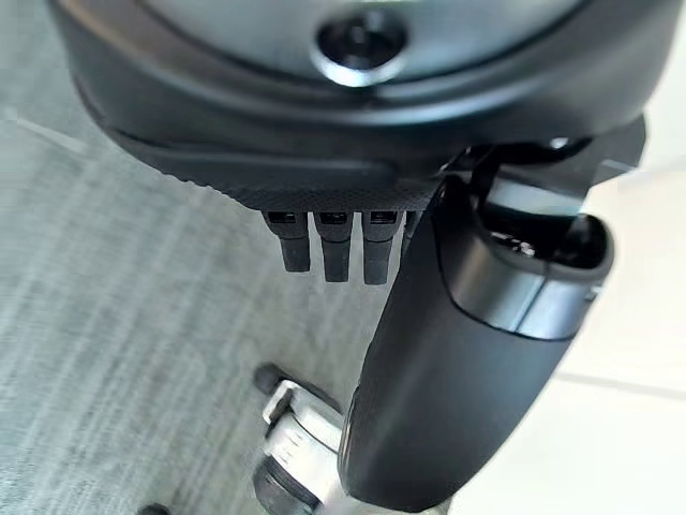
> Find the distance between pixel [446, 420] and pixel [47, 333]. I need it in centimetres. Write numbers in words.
seventy centimetres
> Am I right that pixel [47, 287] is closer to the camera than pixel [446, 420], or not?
no
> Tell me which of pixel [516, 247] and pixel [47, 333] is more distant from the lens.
pixel [47, 333]
